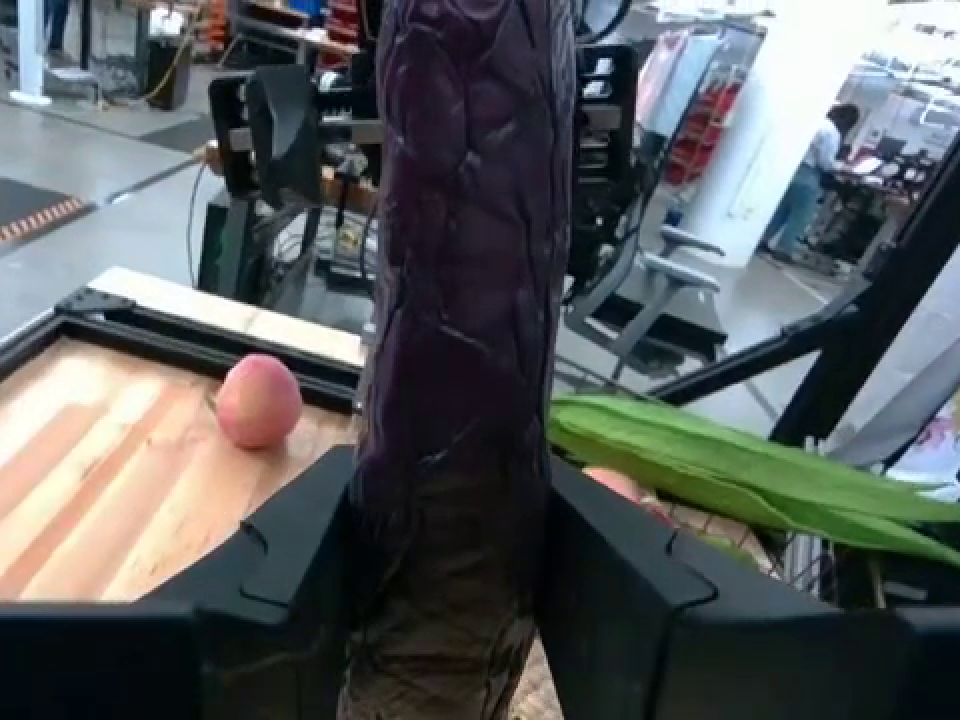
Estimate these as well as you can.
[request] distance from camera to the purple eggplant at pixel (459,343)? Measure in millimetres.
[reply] It's 81 millimetres away.
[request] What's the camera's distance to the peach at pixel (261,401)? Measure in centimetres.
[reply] 55.2 centimetres from the camera.
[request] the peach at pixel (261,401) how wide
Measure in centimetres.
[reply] I'd say 7.3 centimetres.
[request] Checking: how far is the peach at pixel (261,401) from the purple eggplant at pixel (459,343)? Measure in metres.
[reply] approx 0.487 metres
